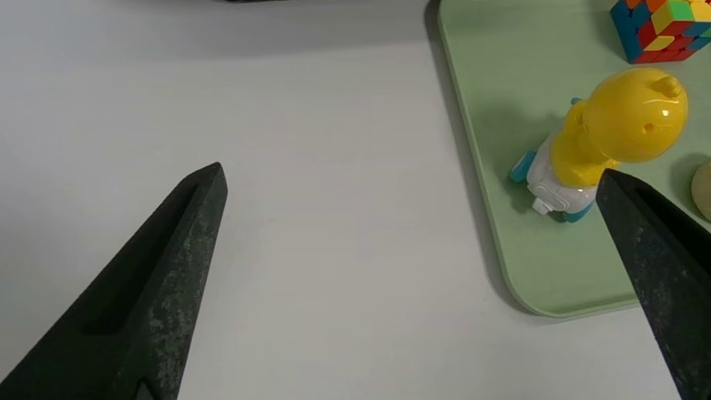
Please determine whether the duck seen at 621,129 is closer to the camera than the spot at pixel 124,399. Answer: No.
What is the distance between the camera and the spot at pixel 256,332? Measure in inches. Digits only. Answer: 12.1
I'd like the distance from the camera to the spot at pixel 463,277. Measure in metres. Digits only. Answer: 0.334
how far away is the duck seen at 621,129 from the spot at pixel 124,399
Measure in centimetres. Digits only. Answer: 27.0
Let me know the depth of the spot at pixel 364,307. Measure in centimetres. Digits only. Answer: 31.9
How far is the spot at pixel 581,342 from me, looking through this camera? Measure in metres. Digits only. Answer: 0.329
